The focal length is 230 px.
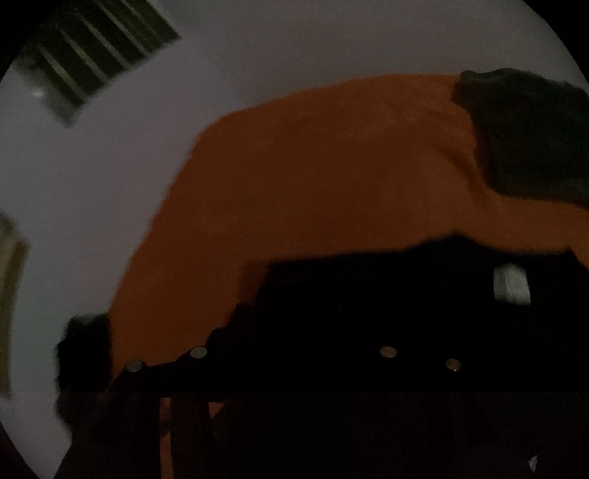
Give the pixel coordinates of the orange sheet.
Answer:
[313,165]

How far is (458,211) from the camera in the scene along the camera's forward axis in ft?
0.548

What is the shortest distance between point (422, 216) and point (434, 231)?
0.021 meters

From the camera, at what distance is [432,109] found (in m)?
0.239

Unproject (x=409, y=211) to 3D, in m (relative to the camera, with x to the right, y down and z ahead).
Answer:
(0.111, -0.035, 0.194)

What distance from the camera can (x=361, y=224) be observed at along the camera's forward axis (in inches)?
8.40

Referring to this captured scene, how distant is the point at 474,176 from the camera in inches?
6.75

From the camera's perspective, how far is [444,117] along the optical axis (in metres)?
0.223

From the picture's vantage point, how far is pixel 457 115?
21.5 cm

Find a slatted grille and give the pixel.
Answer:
[96, 56]

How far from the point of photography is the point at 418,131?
0.235 m

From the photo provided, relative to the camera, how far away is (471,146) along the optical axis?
186 mm

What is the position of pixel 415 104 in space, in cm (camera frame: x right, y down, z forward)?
(18.9, -22.0, 25.8)

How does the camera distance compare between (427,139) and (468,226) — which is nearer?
(468,226)

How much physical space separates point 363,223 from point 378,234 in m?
0.020

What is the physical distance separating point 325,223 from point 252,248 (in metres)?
0.095

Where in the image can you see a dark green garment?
[526, 140]

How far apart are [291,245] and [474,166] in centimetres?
22.7
